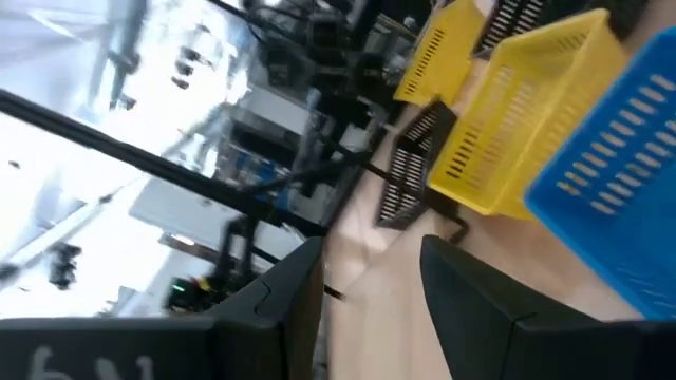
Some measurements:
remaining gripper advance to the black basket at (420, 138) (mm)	377
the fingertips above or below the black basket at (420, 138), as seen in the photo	below
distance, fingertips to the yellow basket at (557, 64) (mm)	274
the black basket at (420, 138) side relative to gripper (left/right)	right
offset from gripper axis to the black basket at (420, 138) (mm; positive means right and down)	[102, 43]
